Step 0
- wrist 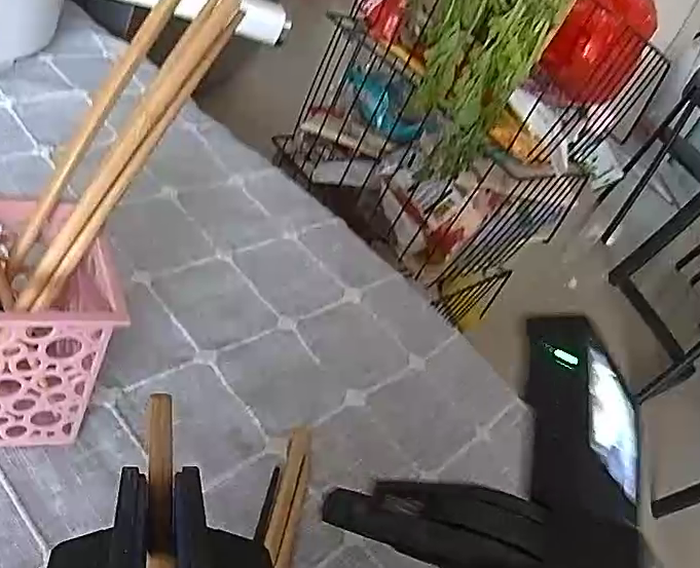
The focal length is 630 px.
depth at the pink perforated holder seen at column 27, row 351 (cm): 22
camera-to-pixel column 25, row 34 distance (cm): 46
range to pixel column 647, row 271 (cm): 203
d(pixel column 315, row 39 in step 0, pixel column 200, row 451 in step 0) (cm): 182
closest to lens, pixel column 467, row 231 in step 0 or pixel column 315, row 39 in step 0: pixel column 467, row 231 in step 0
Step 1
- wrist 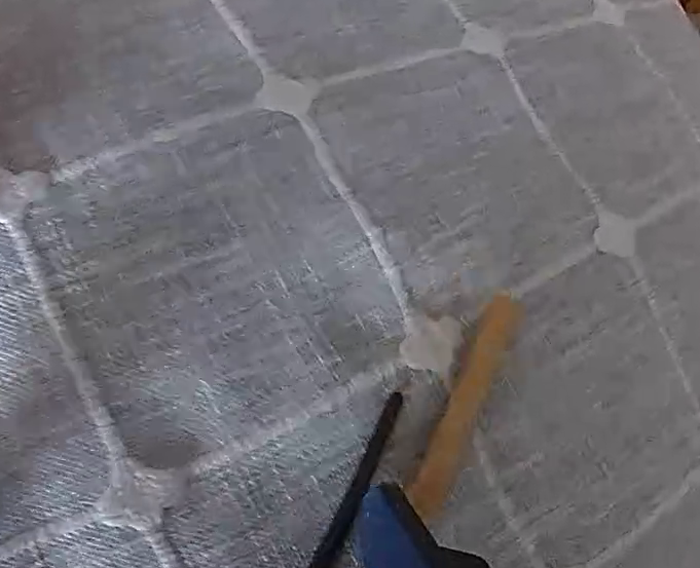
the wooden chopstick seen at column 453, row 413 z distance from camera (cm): 14
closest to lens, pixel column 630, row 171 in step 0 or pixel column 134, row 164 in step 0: pixel column 134, row 164 in step 0
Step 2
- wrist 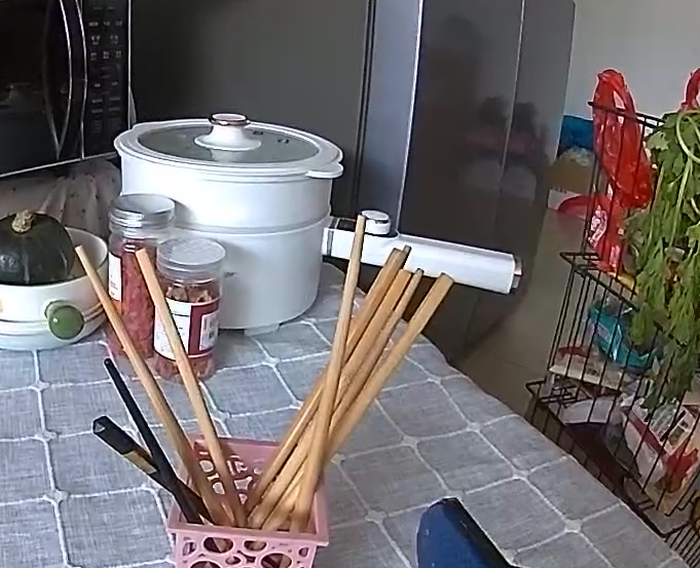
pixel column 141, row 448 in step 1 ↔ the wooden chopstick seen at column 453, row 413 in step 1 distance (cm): 7
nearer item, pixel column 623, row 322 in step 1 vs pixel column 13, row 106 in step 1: pixel column 13, row 106 in step 1
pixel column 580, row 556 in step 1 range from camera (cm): 14
